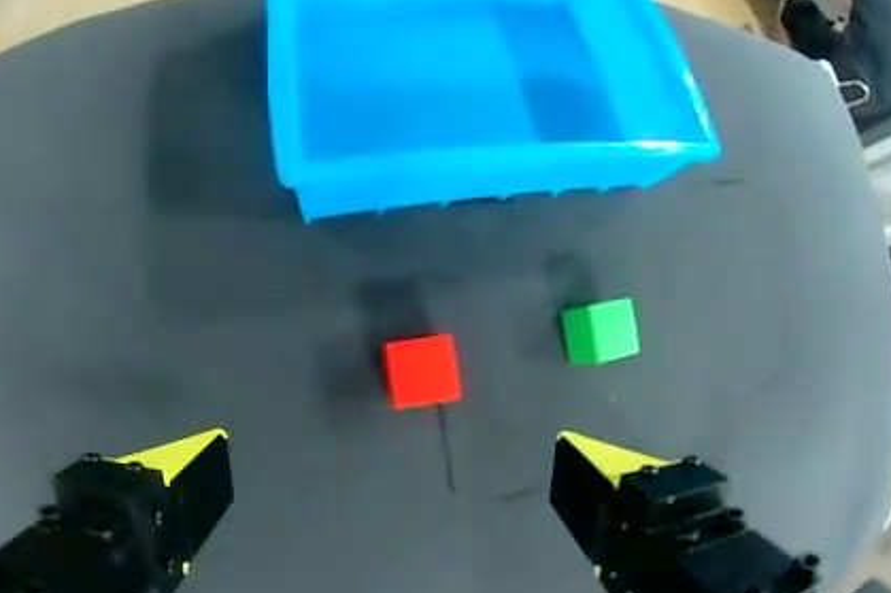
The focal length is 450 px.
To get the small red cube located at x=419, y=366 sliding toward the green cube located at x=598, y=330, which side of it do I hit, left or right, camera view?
left
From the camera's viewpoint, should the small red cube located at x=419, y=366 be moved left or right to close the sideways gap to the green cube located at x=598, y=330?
right
